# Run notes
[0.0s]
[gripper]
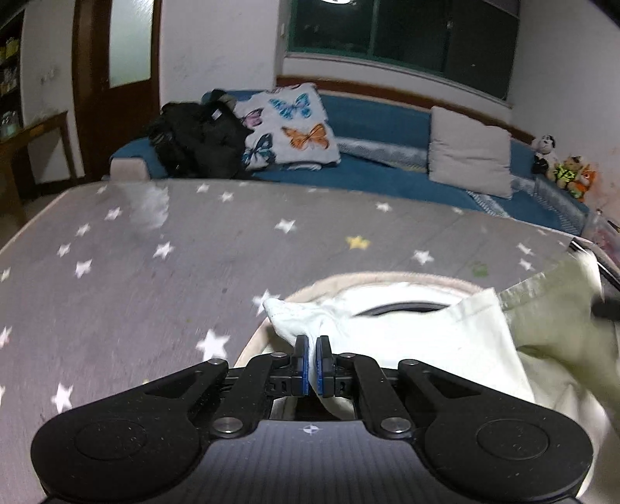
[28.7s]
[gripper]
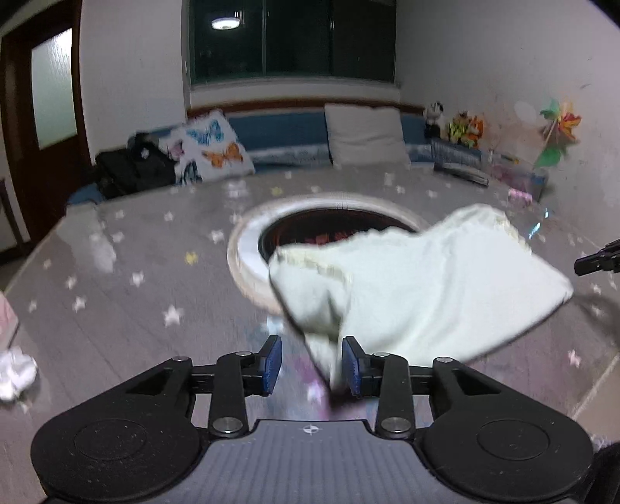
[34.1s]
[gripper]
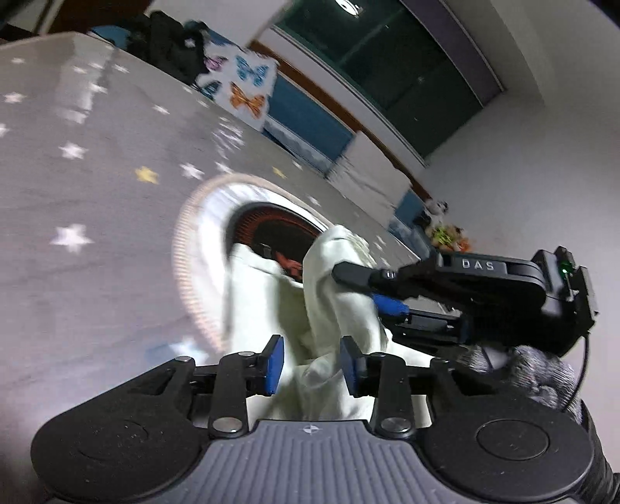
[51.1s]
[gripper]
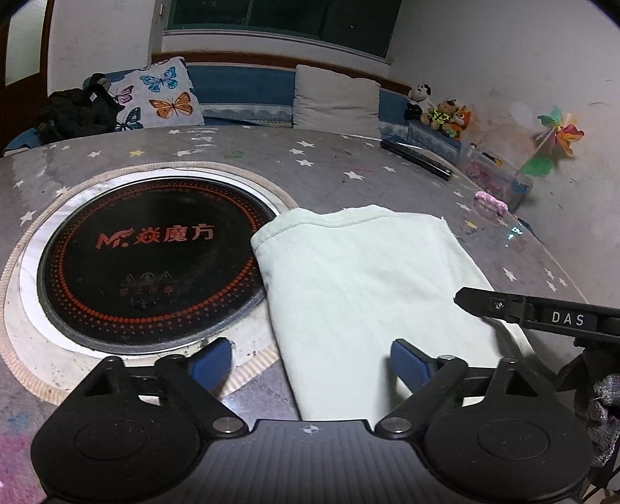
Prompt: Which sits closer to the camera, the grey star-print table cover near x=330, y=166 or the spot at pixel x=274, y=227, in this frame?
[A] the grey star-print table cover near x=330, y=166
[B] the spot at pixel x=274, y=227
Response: [B] the spot at pixel x=274, y=227

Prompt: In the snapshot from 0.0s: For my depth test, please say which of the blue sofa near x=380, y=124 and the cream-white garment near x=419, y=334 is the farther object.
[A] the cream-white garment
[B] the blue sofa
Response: [B] the blue sofa

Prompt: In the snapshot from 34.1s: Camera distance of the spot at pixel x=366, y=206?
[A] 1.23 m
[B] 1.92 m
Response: [B] 1.92 m

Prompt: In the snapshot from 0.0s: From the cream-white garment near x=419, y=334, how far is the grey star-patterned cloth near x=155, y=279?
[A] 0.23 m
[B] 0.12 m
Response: [A] 0.23 m

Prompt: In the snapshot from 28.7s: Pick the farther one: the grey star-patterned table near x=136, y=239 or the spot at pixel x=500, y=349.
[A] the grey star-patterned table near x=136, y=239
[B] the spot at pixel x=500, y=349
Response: [A] the grey star-patterned table near x=136, y=239

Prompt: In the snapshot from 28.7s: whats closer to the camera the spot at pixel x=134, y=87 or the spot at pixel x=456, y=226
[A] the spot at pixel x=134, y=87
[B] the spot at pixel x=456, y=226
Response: [B] the spot at pixel x=456, y=226

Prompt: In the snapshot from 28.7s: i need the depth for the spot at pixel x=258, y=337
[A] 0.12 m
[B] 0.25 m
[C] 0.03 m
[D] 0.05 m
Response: [B] 0.25 m

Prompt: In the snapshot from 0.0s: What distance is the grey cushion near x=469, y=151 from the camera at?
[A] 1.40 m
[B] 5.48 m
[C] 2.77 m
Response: [A] 1.40 m

